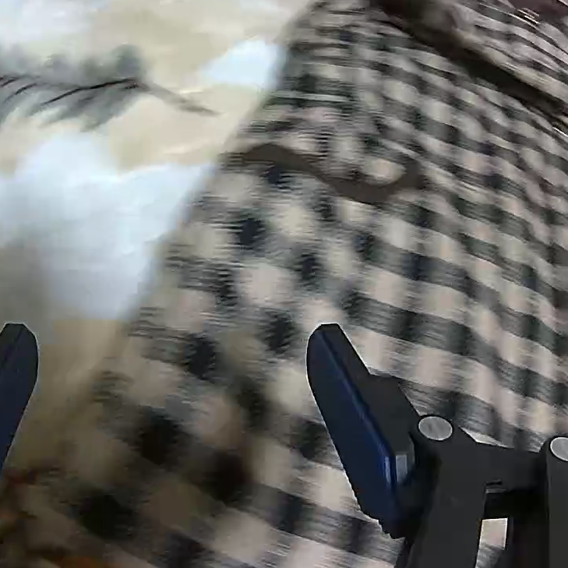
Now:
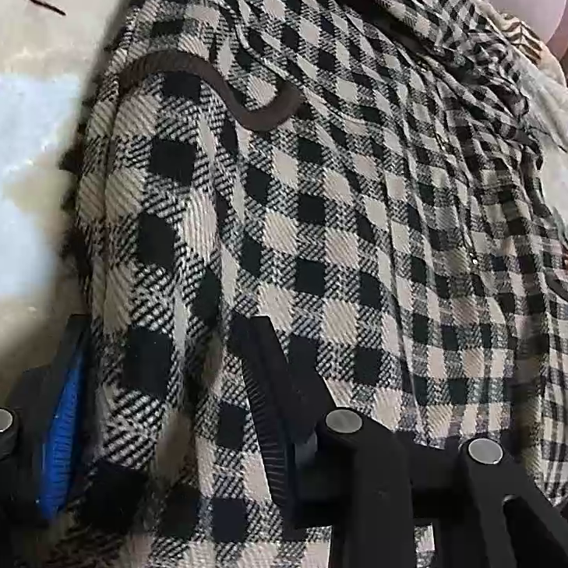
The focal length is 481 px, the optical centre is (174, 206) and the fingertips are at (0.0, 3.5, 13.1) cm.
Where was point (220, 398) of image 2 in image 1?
[295, 413]
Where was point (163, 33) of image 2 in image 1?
[276, 129]
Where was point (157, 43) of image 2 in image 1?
[266, 137]
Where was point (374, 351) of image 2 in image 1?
[463, 396]
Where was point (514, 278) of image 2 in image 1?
out of view
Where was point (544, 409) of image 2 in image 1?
out of view
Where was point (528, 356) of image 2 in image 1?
out of view
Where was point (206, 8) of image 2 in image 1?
[322, 108]
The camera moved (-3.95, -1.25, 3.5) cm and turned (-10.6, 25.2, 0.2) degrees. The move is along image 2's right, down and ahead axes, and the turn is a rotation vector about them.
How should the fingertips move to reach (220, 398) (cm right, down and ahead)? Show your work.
Match in image 1: (295, 413)
Lens distortion: significant, but it mostly cancels in the depth
Corrected for the turn = (295, 413) rotated by (10.6, -25.2, -0.2) degrees = (79, 311)
Shift in x = 79 - 220 = -141 px
Pixels from centre = 79 - 174 = -95 px
Depth = (focal length * move right - pixels from centre * move ahead) / shift = (481 * (-3.95) - (-95) * 3.5) / (-141) = (-1899.95 - (-332.5)) / (-141) = -1567.45 / (-141) = 11.1 cm
Right of the camera ≈ 1.1 cm
Down from the camera ≈ 4.7 cm
Offset = (right, down, depth) - fingertips = (1.1, 4.7, 11.1) - (0.0, 3.5, 13.1) = (1.1, 1.2, -2.0) cm
Between the fingers? yes
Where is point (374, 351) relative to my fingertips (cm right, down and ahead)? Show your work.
Match in image 1: (463, 396)
Lens distortion: too large to triangulate
Depth ≈ 15.9 cm
Right of the camera ≈ 7.3 cm
Down from the camera ≈ 5.3 cm
Offset = (right, down, depth) - fingertips = (7.3, 5.3, 15.9) - (0.0, 3.5, 13.1) = (7.3, 1.8, 2.8) cm
Between the fingers? no
